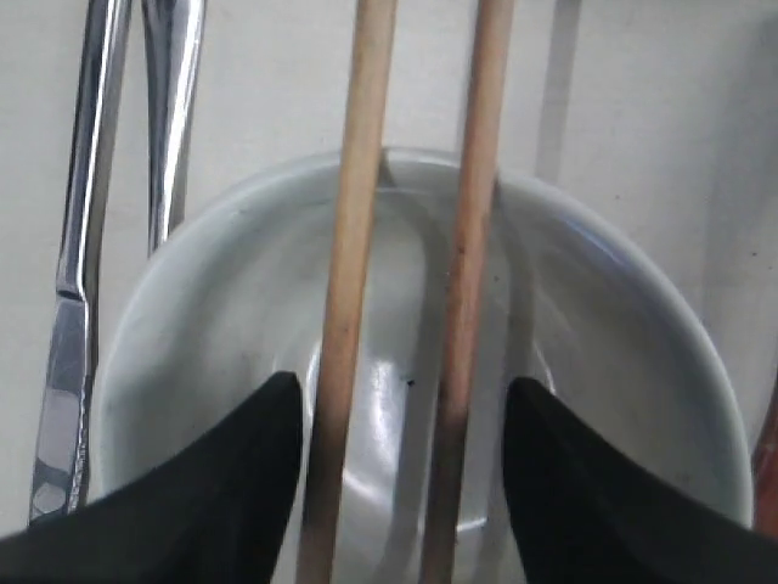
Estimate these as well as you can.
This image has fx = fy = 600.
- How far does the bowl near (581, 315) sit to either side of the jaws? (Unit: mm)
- 44 millimeters right, roughly.
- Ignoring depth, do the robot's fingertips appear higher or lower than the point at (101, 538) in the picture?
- In the picture, the robot's fingertips appear higher than the point at (101, 538).
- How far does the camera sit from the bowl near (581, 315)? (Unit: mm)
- I'd say 142 millimeters.
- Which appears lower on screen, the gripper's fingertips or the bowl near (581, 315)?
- In the picture, the gripper's fingertips appear lower than the bowl near (581, 315).
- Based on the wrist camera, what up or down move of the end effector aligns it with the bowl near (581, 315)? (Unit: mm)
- Around 14 millimeters up, I think.
